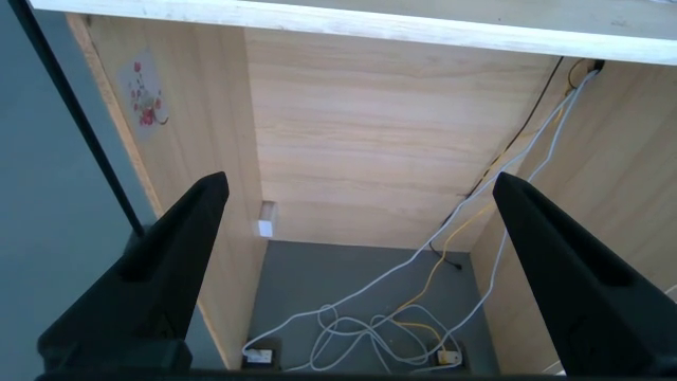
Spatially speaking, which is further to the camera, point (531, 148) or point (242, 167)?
point (531, 148)

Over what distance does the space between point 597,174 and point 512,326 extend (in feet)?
1.589

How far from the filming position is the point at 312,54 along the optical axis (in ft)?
2.563

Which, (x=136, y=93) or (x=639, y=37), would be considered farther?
(x=136, y=93)

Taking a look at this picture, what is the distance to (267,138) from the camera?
937mm

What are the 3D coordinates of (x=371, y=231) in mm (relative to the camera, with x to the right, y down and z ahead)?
(109, 107, 1205)

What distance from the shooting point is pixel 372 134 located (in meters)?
0.932

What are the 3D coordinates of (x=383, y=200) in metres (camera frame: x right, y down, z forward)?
(0.135, 0.004, 1.099)

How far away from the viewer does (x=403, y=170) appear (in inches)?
39.98

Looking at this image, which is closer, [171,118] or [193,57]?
[171,118]

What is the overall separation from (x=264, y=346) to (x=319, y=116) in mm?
666

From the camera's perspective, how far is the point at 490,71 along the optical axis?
0.807m

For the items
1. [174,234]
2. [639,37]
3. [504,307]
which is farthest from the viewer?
[504,307]

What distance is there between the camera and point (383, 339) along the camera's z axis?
3.507ft

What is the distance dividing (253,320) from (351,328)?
0.973 feet

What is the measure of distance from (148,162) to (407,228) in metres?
0.908

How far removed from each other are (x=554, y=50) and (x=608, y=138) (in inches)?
23.39

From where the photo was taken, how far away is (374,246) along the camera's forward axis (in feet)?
4.134

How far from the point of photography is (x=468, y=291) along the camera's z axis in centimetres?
117.9

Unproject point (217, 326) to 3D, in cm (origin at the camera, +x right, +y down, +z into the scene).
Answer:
(-24.7, 25.7, 72.6)

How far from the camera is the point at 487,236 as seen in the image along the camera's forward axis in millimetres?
1156

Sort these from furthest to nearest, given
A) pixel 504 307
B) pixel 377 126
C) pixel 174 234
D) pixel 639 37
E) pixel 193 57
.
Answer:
pixel 504 307 > pixel 377 126 > pixel 193 57 > pixel 639 37 > pixel 174 234

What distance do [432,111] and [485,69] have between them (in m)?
0.147
